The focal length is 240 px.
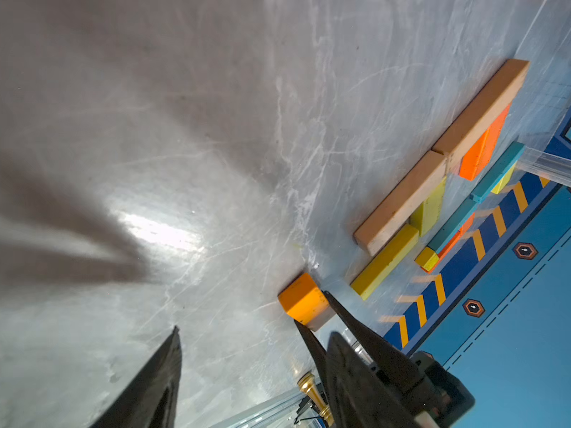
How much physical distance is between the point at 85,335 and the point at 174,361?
1.59 inches

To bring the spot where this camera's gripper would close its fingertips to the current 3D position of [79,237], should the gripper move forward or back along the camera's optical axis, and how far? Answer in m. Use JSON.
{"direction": "back", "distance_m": 0.027}

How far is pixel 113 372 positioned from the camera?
10.9 centimetres

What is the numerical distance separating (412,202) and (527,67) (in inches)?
5.00

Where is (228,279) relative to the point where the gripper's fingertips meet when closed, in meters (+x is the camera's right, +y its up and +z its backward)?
(-0.020, 0.015, -0.034)

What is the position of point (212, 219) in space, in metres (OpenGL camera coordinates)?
(-0.032, -0.002, -0.100)

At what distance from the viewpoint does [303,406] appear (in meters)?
0.52

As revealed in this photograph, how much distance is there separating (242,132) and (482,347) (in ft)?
2.99

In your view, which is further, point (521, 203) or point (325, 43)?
point (521, 203)

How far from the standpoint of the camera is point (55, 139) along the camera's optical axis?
0.174ft

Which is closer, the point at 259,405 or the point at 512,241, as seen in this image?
the point at 259,405

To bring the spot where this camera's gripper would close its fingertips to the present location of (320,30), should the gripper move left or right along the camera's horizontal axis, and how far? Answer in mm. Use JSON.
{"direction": "right", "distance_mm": 24}

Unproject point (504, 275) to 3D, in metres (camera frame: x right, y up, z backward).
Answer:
(0.595, -0.157, -0.744)

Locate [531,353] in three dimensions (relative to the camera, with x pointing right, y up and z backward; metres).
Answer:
(0.608, -0.327, -0.690)

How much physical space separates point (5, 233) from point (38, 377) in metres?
0.07

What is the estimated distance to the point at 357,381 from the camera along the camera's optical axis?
82 mm

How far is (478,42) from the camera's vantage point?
16.6 cm

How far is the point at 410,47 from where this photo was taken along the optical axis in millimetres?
125

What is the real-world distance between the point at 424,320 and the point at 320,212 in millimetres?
798

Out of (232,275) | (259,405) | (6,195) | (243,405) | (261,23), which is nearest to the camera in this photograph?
(6,195)

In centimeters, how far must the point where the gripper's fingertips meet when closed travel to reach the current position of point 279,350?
17.0

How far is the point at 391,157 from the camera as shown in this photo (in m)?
0.17

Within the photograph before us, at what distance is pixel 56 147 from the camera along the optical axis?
54 millimetres

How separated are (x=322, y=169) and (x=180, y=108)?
0.08m

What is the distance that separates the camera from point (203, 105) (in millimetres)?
73

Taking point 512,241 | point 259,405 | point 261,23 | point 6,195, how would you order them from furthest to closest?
point 512,241, point 259,405, point 261,23, point 6,195

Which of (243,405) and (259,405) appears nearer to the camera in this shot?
(243,405)
